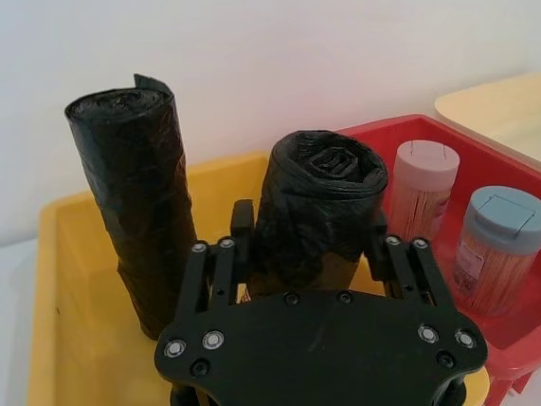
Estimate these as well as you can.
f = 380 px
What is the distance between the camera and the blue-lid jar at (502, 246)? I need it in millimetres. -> 233
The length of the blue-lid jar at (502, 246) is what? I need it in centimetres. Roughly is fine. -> 9
